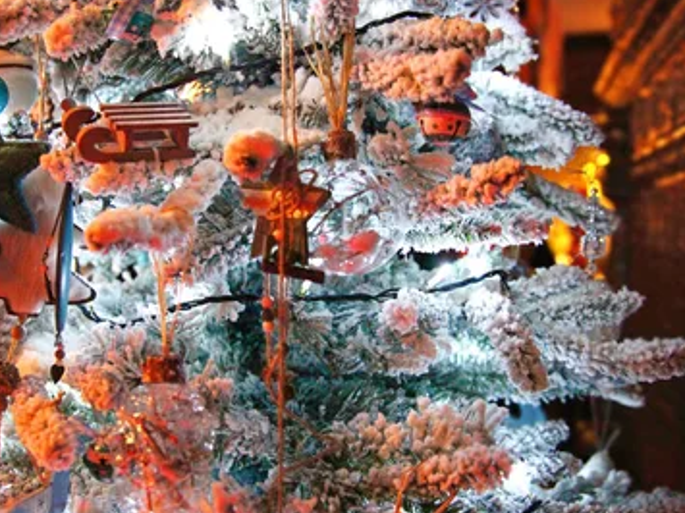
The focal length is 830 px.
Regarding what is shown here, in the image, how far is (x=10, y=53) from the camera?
805 millimetres

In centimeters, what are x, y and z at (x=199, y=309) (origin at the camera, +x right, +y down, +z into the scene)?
(-14, 5, 82)

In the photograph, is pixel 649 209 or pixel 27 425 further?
pixel 649 209

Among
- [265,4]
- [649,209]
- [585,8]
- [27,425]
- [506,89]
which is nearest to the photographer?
[27,425]

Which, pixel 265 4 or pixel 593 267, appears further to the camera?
pixel 593 267

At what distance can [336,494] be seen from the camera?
627 millimetres

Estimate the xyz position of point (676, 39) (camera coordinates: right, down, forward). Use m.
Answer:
(0.98, -0.64, 2.53)

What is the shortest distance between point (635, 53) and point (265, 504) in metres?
3.09

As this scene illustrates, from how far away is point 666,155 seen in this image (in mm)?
2758

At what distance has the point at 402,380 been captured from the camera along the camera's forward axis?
90 centimetres

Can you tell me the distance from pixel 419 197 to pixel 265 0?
0.23 meters

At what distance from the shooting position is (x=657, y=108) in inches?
118

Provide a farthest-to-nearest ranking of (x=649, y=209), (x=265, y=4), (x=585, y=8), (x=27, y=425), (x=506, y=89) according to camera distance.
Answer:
(x=585, y=8)
(x=649, y=209)
(x=506, y=89)
(x=265, y=4)
(x=27, y=425)

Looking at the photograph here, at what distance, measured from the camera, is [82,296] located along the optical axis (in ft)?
2.47

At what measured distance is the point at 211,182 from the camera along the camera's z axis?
25.3 inches

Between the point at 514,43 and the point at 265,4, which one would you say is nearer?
the point at 265,4

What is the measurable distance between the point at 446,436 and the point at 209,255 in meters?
0.25

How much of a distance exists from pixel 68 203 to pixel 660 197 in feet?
8.60

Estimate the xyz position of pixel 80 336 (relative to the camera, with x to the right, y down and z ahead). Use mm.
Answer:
(-260, 79, 801)

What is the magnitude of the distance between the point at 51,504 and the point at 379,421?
0.92 ft

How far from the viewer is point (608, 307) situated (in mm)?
870

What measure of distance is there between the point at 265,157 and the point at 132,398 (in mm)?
209

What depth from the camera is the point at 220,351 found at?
85cm
